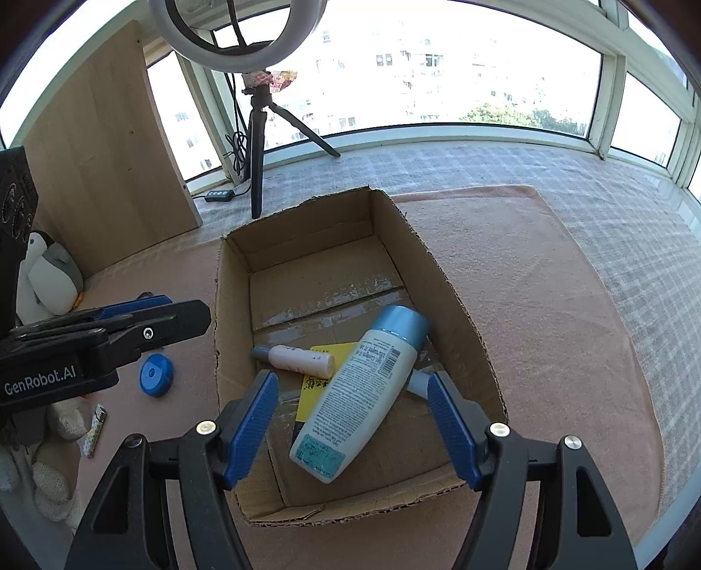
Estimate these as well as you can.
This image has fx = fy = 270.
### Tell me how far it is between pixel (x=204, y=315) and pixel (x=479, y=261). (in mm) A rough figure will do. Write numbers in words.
Two hundred sixty millimetres.

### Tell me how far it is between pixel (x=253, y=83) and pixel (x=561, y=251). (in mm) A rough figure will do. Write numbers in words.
Four hundred forty-eight millimetres.

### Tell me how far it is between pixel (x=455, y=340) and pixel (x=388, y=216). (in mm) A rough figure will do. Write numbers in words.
One hundred thirty-four millimetres.

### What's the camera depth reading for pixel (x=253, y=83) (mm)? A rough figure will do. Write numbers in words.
Two hundred forty-nine millimetres.

